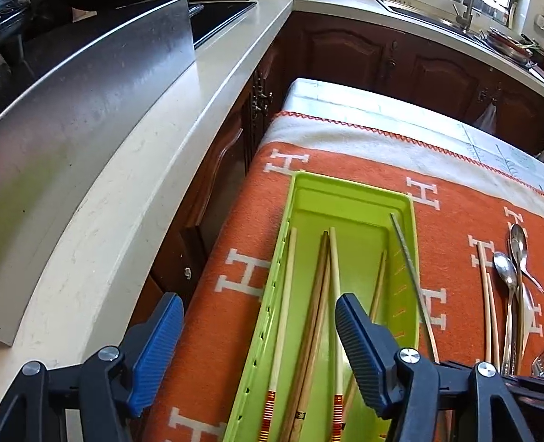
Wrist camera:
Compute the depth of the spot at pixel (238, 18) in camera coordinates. Approximately 448 mm.
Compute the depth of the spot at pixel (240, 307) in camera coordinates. Approximately 227 mm.
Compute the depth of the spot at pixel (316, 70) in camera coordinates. Approximately 814 mm.
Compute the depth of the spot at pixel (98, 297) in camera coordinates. Approximately 128 mm.
